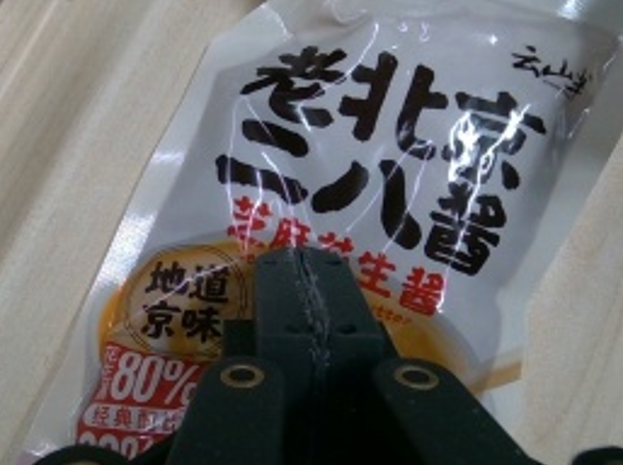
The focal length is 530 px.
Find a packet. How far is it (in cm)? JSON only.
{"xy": [372, 139], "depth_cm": 10.4}
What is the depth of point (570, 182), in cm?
12.8
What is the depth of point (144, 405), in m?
0.10
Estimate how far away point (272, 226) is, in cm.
10.4
